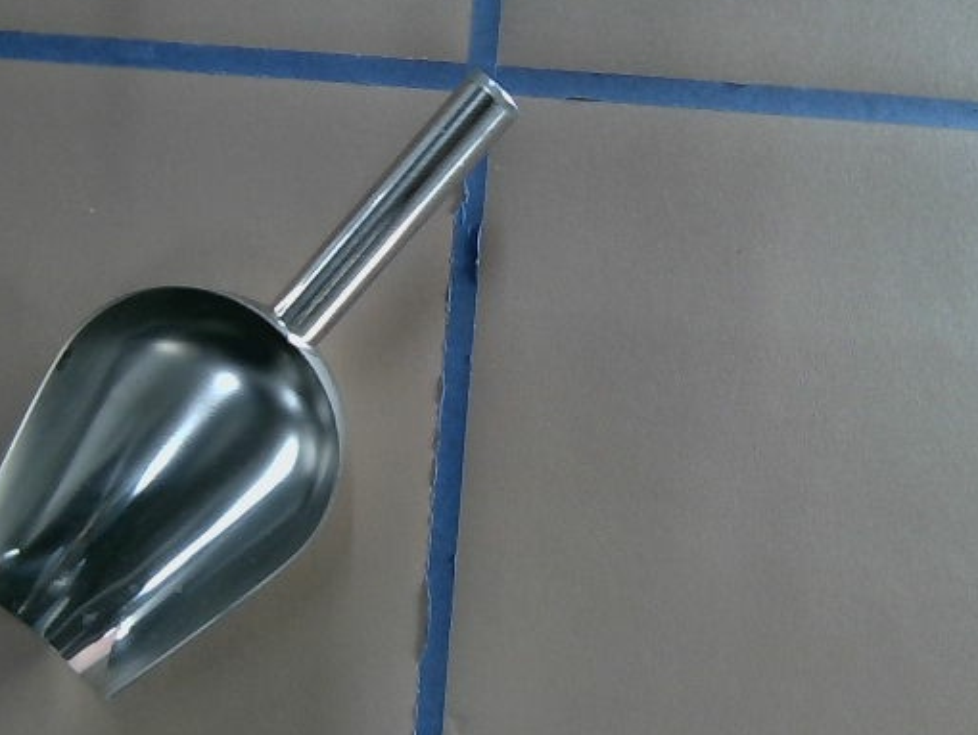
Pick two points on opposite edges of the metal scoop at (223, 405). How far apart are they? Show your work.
True size ≈ 23.0 cm
Opposite edges: (15, 614), (513, 116)
Size in pixels = √((513 − 15)² + (614 − 116)²) = 704 px
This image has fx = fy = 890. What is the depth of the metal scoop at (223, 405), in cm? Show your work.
Distance = focal length × true size / size in pixels = 890 × 23.0 / 704 = 29.1 cm
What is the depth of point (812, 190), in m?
0.313
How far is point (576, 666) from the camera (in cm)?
31.7
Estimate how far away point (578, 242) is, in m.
0.314
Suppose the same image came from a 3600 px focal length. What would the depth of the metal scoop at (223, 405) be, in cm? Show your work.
Distance = focal length × true size / size in pixels = 3600 × 23.0 / 704 = 117.6 cm
